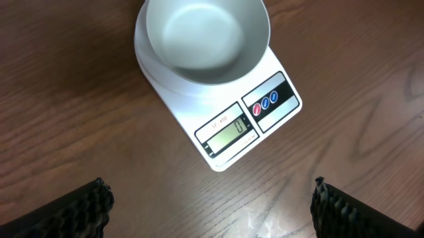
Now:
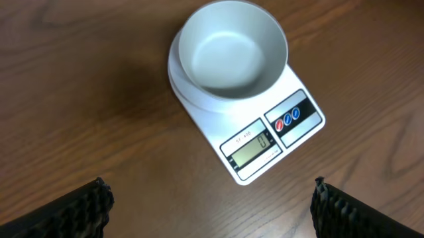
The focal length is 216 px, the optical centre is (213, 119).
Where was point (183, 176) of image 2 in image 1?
[155, 164]
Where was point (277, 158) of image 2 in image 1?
[254, 143]
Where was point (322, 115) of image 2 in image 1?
[299, 98]
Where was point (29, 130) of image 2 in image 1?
out of view
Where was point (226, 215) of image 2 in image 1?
[201, 201]
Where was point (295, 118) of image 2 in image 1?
[272, 101]
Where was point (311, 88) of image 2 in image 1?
[289, 70]
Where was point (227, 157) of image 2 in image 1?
[202, 144]
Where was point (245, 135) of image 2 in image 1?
[221, 120]
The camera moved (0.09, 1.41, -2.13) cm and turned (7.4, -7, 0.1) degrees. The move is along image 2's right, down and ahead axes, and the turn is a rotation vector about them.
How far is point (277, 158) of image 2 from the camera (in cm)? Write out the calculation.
Match in image 1: (254, 143)
Lens distortion: small
With the camera's turn undone = (254, 143) rotated by (-7.4, 7, -0.1) degrees = (284, 173)
Parallax in y = 173 − 158 = 15 px
Pixels from centre = 173 − 119 = 54 px
Depth = (focal length × move down − pixels from centre × move ahead) ÷ parallax = (216 × 1.41 − 54 × (-2.13)) ÷ 15 = (304.56 − (-115.02)) ÷ 15 = 419.58 ÷ 15 = 28.0 cm
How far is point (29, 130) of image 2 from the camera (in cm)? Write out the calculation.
Match in image 1: out of view, so can't triangulate
Depth ≈ 28.4 cm
